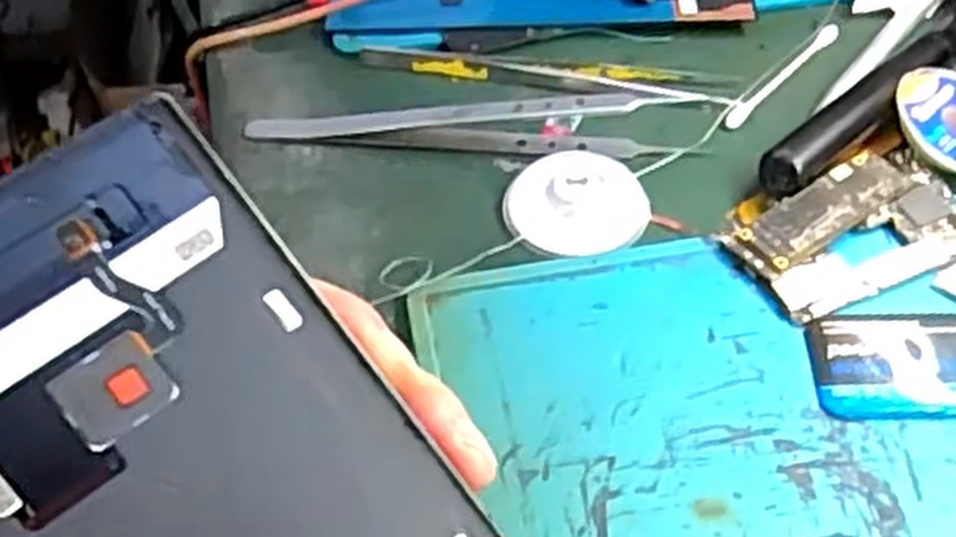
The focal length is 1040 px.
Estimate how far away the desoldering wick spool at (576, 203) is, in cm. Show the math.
Edge pixels: (501, 205), (650, 205)
True size ≈ 4.7 cm
Apparent size = 650 - 501 = 149 px
Distance = focal length * true size / apparent size = 1040 * 4.7 / 149 = 32.8 cm
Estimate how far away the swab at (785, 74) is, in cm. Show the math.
Edge pixels: (723, 126), (837, 23)
True size ≈ 5.5 cm
Apparent size = sqrt((837 - 723)^2 + (126 - 23)^2) = 154 px
Distance = focal length * true size / apparent size = 1040 * 5.5 / 154 = 37.1 cm
